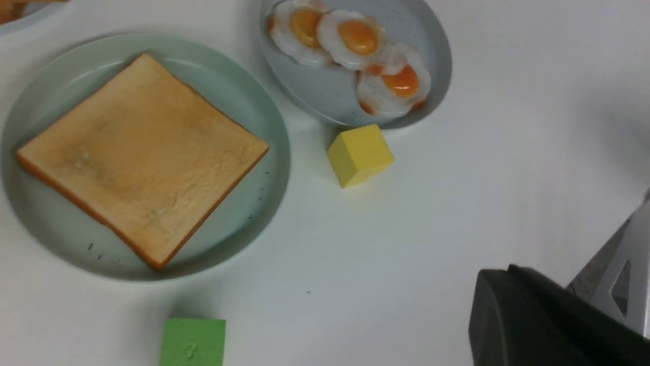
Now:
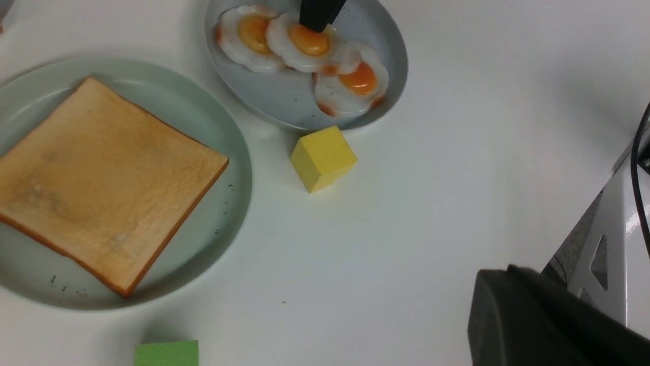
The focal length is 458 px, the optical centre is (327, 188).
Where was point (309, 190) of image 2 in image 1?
[342, 185]
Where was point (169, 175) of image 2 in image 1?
[211, 156]
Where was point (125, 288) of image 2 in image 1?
[159, 262]
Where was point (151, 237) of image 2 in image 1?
[189, 215]
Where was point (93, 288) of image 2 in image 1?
[127, 259]
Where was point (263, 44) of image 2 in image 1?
[312, 38]
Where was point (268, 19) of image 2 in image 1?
[320, 14]
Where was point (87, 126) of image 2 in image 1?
[137, 100]
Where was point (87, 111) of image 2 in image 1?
[138, 85]
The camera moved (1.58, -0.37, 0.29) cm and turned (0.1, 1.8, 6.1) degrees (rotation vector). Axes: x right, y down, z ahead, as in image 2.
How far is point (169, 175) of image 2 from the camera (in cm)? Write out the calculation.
Same point in image 1: (211, 156)
Lens distortion: small
Corrected for the turn = (211, 156) rotated by (-0.1, -1.8, -6.1) degrees = (193, 170)
Disparity in x = 193 - 169 = 24 px
Pixels from centre = 193 - 327 = -134 px
Depth = (focal length * move right - pixels from centre * move ahead) / disparity = (458 * 1.58 - (-134) * 0.29) / 24 = (723.64 - (-38.86)) / 24 = 762.5 / 24 = 31.8 cm
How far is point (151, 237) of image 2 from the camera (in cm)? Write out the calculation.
Same point in image 1: (189, 215)
Lens distortion: small
Corrected for the turn = (189, 215) rotated by (-0.1, -1.8, -6.1) degrees = (177, 232)
Disparity in x = 177 - 151 = 26 px
Pixels from centre = 177 - 327 = -150 px
Depth = (focal length * move right - pixels from centre * move ahead) / disparity = (458 * 1.58 - (-150) * 0.29) / 26 = (723.64 - (-43.5)) / 26 = 767.14 / 26 = 29.5 cm
